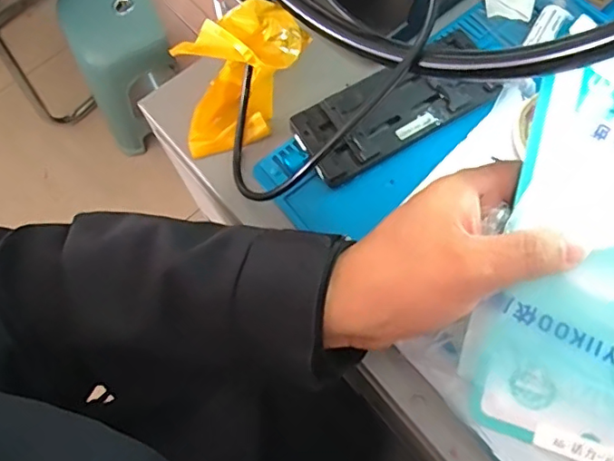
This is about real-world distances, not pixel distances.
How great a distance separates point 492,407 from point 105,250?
214mm

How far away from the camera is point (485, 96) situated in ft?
1.299

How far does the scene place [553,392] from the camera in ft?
0.852

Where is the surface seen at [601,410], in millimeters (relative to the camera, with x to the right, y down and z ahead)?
(129, 77, 254)

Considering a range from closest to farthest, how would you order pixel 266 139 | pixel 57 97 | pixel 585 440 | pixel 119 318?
1. pixel 585 440
2. pixel 119 318
3. pixel 266 139
4. pixel 57 97

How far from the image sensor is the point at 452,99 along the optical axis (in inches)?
15.32

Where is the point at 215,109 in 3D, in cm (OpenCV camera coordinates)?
(-6.8, -9.2, 40.4)

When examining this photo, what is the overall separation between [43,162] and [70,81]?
20.6 cm

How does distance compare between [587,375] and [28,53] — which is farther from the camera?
[28,53]

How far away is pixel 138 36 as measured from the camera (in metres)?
1.058

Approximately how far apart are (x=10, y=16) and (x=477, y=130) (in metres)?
1.386

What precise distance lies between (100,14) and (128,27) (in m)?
0.060

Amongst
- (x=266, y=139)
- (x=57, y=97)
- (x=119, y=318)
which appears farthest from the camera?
(x=57, y=97)

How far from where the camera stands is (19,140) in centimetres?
126.4

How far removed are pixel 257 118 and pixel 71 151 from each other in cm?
107.0

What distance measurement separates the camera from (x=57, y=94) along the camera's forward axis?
129.6 centimetres

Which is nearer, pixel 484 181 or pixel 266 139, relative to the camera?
pixel 484 181

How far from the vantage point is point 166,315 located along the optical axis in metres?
0.293

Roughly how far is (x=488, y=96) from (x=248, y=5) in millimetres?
185

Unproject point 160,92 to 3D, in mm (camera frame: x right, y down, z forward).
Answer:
(-116, -112, 431)

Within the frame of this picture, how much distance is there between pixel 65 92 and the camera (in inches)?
50.94

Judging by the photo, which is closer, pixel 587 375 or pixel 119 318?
pixel 587 375

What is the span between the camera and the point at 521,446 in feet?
1.104
